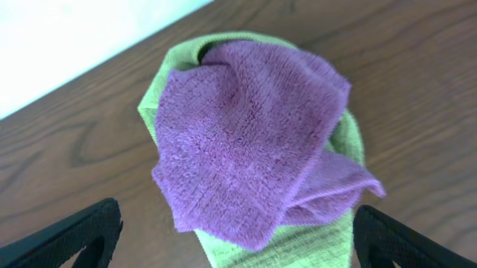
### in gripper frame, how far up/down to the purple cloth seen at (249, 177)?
1.3 inches down

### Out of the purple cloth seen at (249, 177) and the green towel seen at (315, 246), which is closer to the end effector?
The purple cloth

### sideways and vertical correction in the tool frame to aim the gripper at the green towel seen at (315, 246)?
2.4 inches right, then 3.5 inches down

